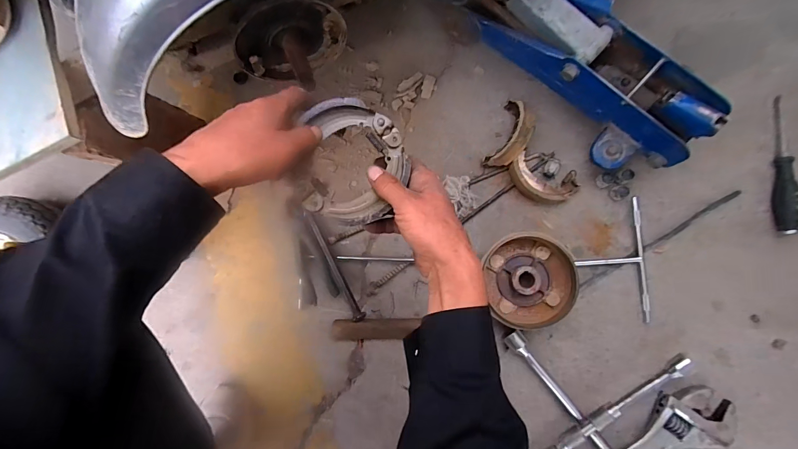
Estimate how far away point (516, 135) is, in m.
0.560
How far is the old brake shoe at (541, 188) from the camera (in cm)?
58.5
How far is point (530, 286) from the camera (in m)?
0.531
